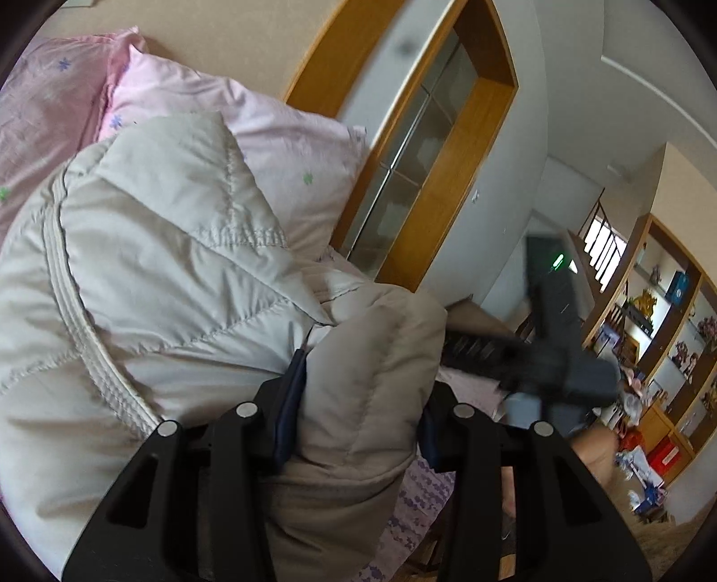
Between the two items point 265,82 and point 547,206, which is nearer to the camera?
point 265,82

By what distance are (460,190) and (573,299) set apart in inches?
70.03

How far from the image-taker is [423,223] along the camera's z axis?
6.060ft

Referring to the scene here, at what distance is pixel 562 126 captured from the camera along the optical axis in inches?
96.53

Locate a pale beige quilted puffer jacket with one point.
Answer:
(170, 287)

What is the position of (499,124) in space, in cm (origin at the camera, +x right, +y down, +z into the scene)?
(96.8, -115.7, 143.3)

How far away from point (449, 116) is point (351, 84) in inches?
51.04

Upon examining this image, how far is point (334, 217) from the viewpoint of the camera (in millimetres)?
533

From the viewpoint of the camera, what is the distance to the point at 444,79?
1233mm

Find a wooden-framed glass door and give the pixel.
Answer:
(426, 148)

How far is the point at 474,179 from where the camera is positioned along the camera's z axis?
1.64 metres

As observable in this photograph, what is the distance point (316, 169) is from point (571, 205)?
4825mm

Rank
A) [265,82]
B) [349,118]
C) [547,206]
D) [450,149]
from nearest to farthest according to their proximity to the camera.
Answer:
1. [265,82]
2. [349,118]
3. [450,149]
4. [547,206]

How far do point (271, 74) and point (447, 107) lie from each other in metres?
1.50

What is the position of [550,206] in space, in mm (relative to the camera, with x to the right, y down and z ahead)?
(3207, -1465, 3602)

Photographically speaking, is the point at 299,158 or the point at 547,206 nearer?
the point at 299,158

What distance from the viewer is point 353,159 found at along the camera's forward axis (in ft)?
1.67

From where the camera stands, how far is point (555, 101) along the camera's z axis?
2.20m

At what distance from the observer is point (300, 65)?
43.3 centimetres
